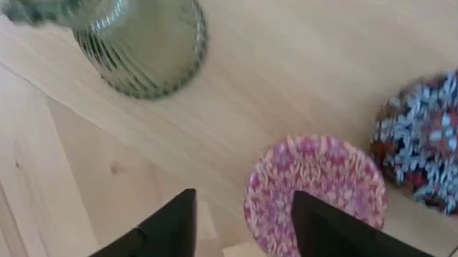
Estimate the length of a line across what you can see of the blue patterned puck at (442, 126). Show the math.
Actual span ≈ 5.8 cm
Edge pixels: (442, 73), (442, 212)
Span in pixels = 212 - 73 = 139 px
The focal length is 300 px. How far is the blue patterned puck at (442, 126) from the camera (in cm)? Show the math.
Distance = focal length * actual span / span in pixels = 300 * 5.8 / 139 = 12.5 cm
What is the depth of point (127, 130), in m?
0.179
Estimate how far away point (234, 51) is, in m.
0.165
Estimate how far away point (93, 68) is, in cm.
17.7
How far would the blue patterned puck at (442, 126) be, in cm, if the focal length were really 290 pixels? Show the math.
Distance = focal length * actual span / span in pixels = 290 * 5.8 / 139 = 12.1 cm
